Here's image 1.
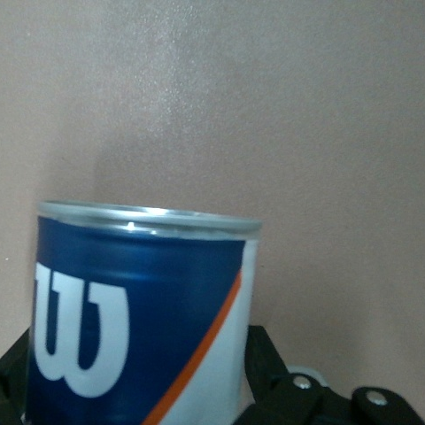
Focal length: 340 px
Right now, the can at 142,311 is 3.4 inches from the gripper tips.
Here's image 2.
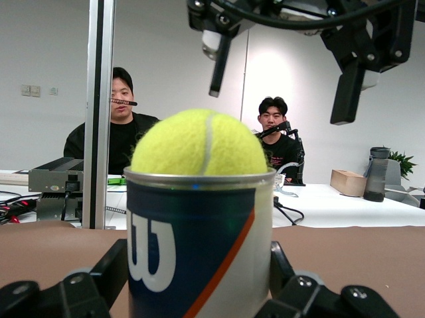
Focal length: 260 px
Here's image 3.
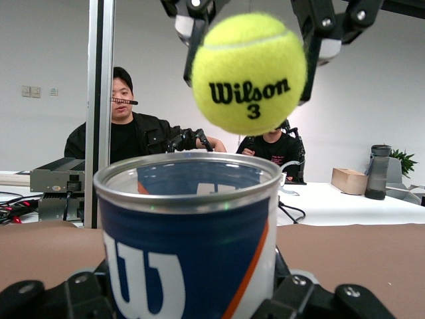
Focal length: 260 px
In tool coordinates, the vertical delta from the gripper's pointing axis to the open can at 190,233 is 1.8 inches up.
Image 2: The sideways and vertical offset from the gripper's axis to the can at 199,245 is 0.2 inches to the right and 1.4 inches up.
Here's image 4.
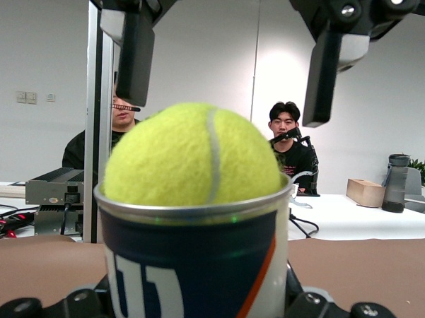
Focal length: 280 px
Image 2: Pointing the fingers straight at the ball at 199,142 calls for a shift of 0.2 inches to the right and 2.9 inches up.
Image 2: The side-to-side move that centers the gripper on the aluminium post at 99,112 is 8.2 inches to the left.
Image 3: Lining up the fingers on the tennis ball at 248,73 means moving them 1.1 inches to the right and 4.4 inches up.
